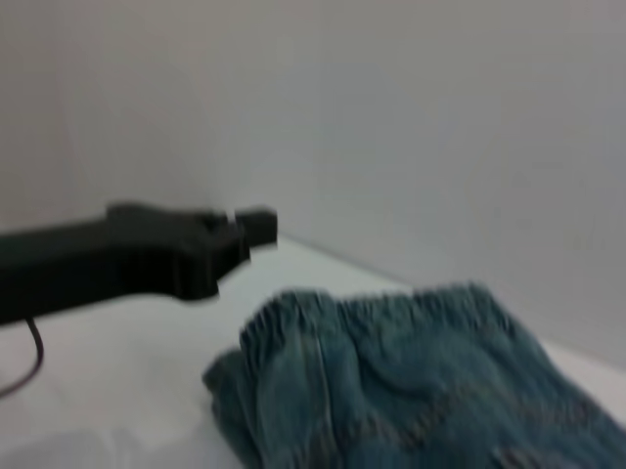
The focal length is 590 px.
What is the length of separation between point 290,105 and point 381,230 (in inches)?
6.49

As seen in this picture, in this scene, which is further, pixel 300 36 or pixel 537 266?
pixel 300 36

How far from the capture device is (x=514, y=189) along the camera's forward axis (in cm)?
44.9

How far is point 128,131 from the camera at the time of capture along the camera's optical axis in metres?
0.876

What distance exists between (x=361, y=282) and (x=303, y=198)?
127 mm

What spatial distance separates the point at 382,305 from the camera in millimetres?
308

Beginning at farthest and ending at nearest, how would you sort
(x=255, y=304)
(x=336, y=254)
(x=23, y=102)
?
(x=23, y=102)
(x=336, y=254)
(x=255, y=304)

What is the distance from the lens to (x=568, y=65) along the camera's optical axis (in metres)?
0.397

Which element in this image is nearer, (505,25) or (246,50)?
(505,25)

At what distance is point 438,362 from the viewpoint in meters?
0.263

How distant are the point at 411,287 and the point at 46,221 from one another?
2.924 ft

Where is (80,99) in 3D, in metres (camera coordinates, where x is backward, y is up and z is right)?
(-0.957, 0.219, -0.382)

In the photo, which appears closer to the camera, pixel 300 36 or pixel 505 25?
pixel 505 25

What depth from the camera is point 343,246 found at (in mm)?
607

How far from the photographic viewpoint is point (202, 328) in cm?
46.5

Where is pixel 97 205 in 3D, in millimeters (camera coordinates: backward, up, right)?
(-1026, 52, -382)

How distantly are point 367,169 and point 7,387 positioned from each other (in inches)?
13.36

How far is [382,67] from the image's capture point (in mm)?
511

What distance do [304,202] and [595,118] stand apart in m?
0.314

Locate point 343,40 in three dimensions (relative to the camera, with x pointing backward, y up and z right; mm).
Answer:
(-536, 176, 22)

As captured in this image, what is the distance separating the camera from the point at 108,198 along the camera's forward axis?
3.254 feet

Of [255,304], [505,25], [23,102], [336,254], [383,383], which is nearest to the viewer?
[383,383]

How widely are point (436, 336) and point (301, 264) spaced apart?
12.59 inches
